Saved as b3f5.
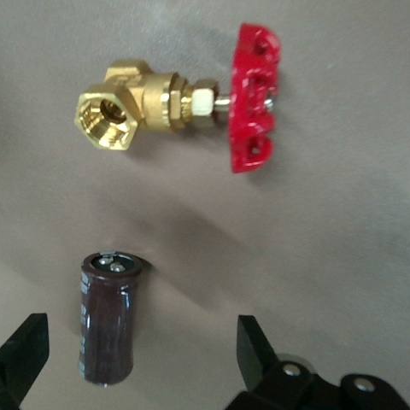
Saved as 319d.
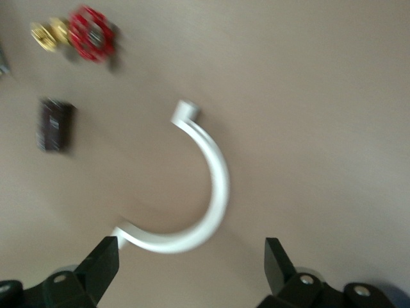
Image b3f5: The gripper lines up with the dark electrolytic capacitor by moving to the left.
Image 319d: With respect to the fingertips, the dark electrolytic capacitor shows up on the left side of the frame.
